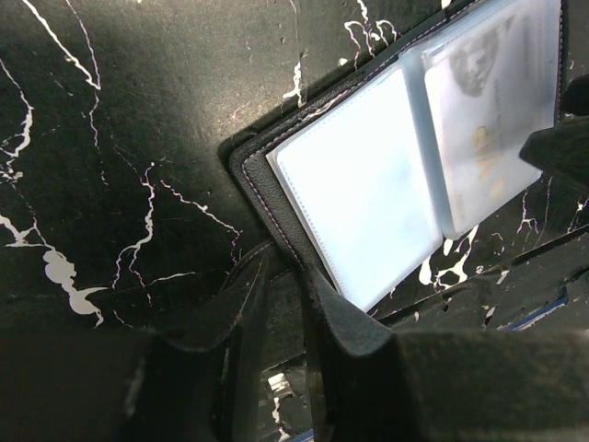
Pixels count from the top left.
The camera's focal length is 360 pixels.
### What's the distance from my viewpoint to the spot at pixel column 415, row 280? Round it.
8 in

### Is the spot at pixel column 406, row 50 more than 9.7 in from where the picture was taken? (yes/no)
no

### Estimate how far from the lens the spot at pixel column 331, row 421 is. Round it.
3 in

